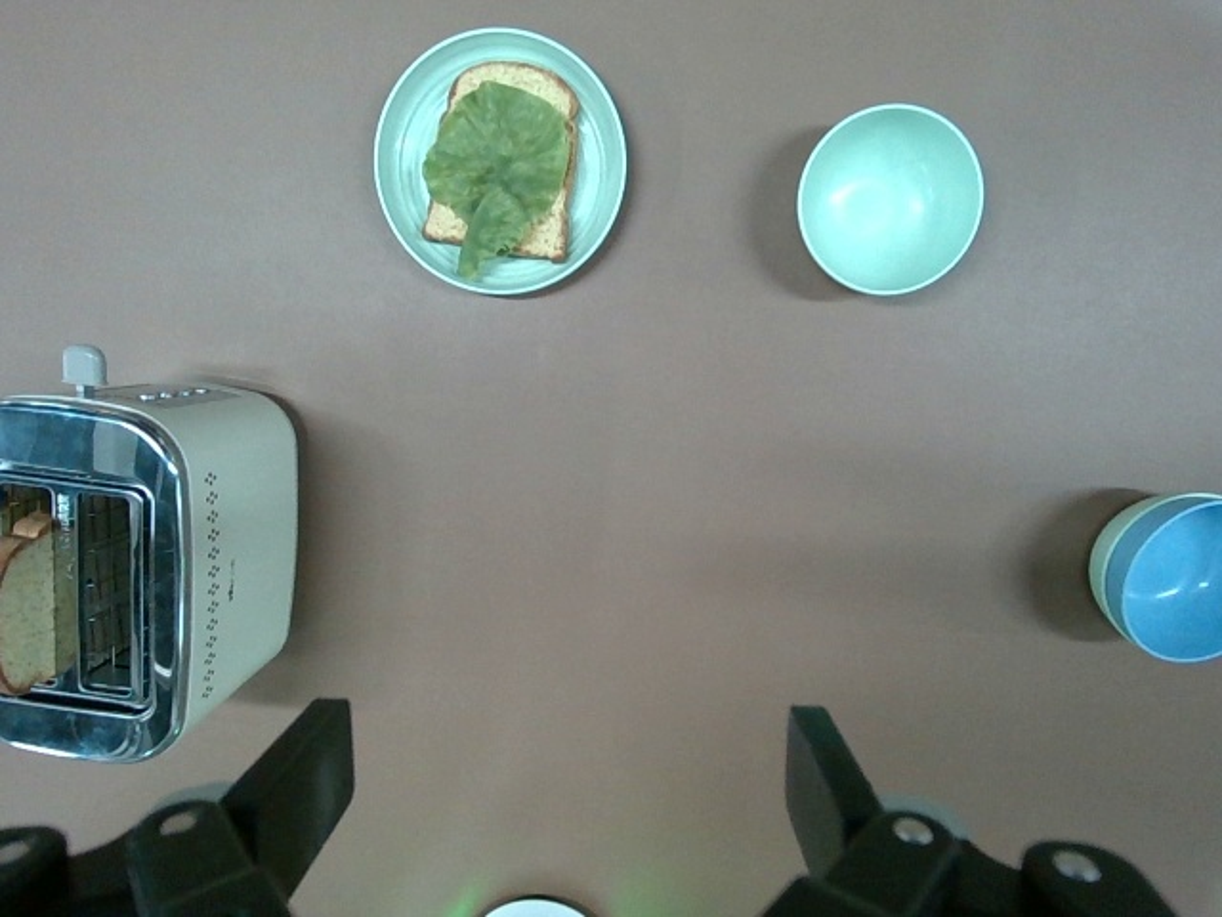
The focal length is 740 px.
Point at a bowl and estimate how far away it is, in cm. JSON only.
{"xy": [892, 180], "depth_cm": 57.6}
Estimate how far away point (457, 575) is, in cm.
66.1
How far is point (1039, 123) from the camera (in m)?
0.57
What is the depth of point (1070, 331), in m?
0.60
